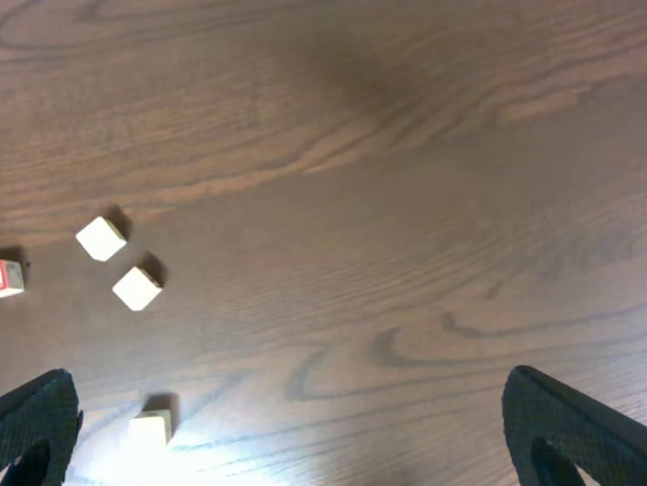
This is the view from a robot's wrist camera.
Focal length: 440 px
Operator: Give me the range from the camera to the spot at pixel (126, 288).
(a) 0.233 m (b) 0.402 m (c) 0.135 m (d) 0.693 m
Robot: b
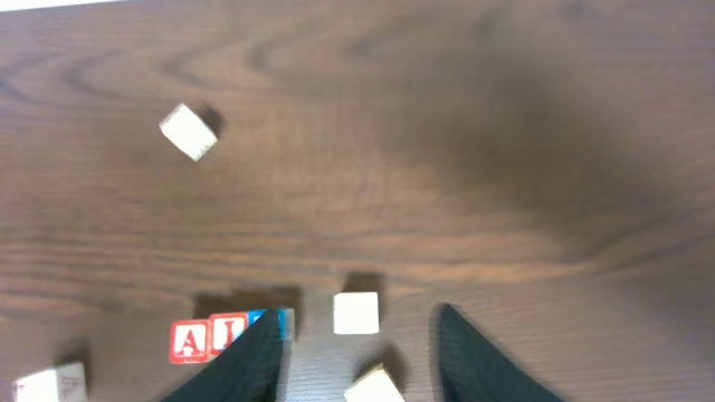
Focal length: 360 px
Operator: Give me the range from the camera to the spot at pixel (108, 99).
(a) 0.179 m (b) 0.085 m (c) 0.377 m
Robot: c
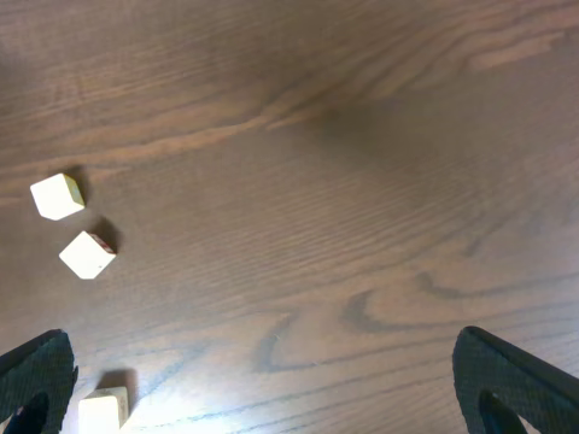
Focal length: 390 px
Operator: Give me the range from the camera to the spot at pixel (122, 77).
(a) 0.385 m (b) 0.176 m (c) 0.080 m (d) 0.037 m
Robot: a
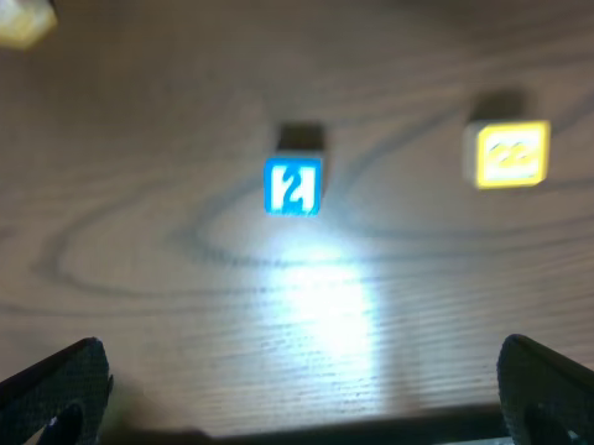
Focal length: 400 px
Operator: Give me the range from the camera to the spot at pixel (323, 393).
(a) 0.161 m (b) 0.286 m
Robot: b
